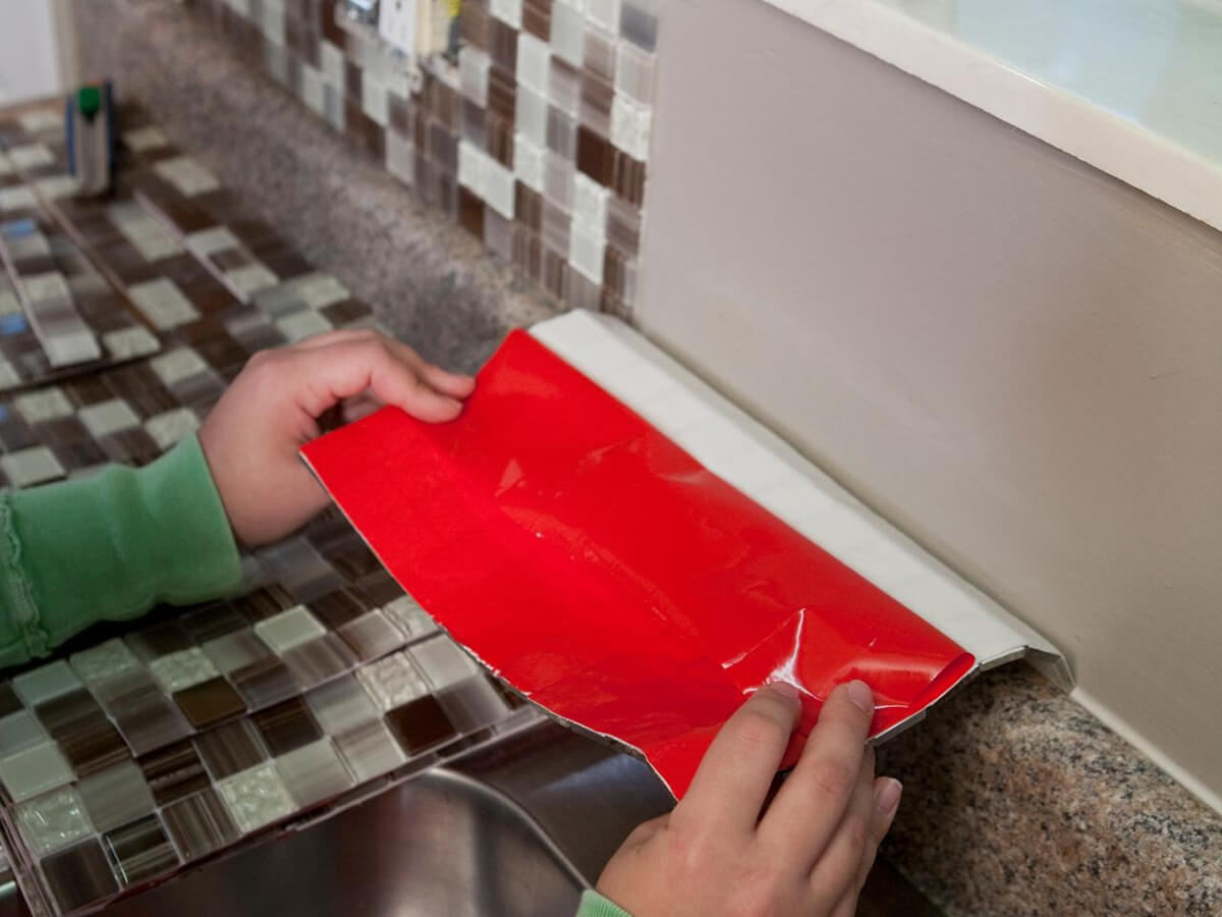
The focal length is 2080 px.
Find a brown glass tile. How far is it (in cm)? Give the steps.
Pixel: (81, 733)
Endpoints: (51, 699), (114, 763)
Apparent span = √((114 − 51)² + (763 − 699)²) = 90 px
Real span ≈ 3.1 cm
Depth = focal length × real span / apparent span = 2080 × 3.1 / 90 = 71.6 cm
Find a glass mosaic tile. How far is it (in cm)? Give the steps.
Pixel: (256, 797)
Endpoints: (218, 791), (294, 805)
Apparent span = √((294 − 218)² + (805 − 791)²) = 77 px
Real span ≈ 2.6 cm
Depth = focal length × real span / apparent span = 2080 × 2.6 / 77 = 70.2 cm
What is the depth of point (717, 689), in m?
0.66
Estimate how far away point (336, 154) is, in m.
0.96
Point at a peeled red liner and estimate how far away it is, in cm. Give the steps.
Pixel: (615, 567)
Endpoints: (317, 439), (923, 708)
Apparent span = √((923 − 317)² + (708 − 439)²) = 663 px
Real span ≈ 22.2 cm
Depth = focal length × real span / apparent span = 2080 × 22.2 / 663 = 69.6 cm
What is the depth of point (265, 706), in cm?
73.0
